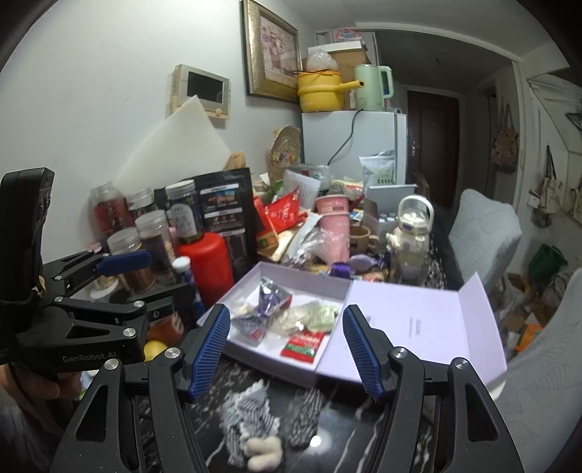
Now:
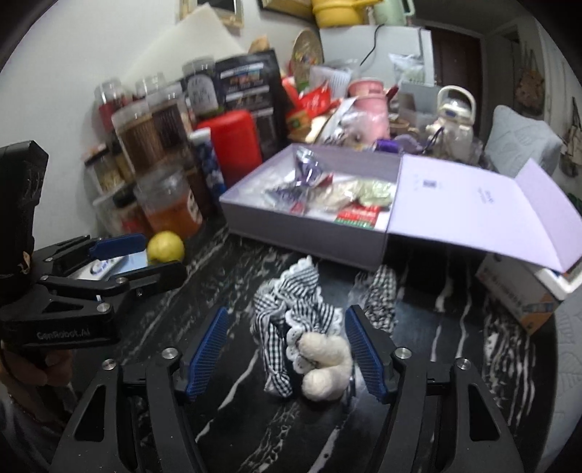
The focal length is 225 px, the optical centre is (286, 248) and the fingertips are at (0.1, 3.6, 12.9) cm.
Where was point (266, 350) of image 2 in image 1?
[229, 442]
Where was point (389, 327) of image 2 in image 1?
[309, 433]
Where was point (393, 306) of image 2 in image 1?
[316, 419]
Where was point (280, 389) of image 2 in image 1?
[237, 463]
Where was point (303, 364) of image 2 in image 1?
[250, 452]
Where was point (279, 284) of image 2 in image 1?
[238, 401]
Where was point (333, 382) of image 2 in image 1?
[266, 463]
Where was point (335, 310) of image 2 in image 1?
[275, 419]
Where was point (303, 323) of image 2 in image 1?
[249, 431]
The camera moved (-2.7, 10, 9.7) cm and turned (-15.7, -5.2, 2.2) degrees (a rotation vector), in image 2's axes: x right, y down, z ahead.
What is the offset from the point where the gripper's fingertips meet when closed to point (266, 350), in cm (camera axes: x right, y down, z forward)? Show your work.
Match in image 1: (229, 442)
Lens distortion: too large to triangulate
Depth ≈ 15.1 cm
Right of the camera ≈ -1.4 cm
Down from the camera ≈ 7.4 cm
From the fingertips = (right, down, depth) − fingertips = (-1.4, 7.4, 15.1) − (0.1, 3.6, 12.9) = (-1.5, 3.8, 2.2) cm
If I closed now, would that point be between the fingertips? no
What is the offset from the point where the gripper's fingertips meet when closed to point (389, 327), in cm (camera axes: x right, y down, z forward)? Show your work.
Match in image 1: (309, 433)
Lens distortion: noticeable, but triangulation still works here
With the camera's turn undone = (309, 433) rotated by (15.7, 5.2, -2.2) degrees = (330, 347)
Shift in x = 330 − 389 = -59 px
Pixels from centre = 330 − 286 = 44 px
Depth = (focal length × move right − pixels from centre × move ahead) ÷ shift = (225 × (-2.7) − 44 × 9.7) ÷ (-59) = (-607.5 − 426.8) ÷ (-59) = -1034.3 ÷ (-59) = 17.5 cm
Right of the camera ≈ 9.1 cm
Down from the camera ≈ 7.1 cm
From the fingertips = (right, down, depth) − fingertips = (9.1, 7.1, 17.5) − (0.1, 3.6, 12.9) = (9.0, 3.5, 4.6) cm
If I closed now, would that point be between the fingertips? no
